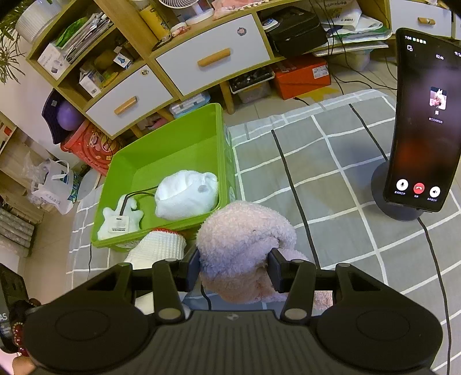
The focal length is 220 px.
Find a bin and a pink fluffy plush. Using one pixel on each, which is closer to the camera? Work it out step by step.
Bin: at (225, 150), depth ≈ 27.8 cm
Pink fluffy plush: at (245, 239), depth ≈ 11.9 cm
Depths: 11.9 < 27.8
Closer: pink fluffy plush
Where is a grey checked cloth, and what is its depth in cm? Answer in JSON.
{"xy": [317, 161], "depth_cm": 27.5}
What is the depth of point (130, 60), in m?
0.636
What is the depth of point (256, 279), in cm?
12.5
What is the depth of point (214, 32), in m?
0.547
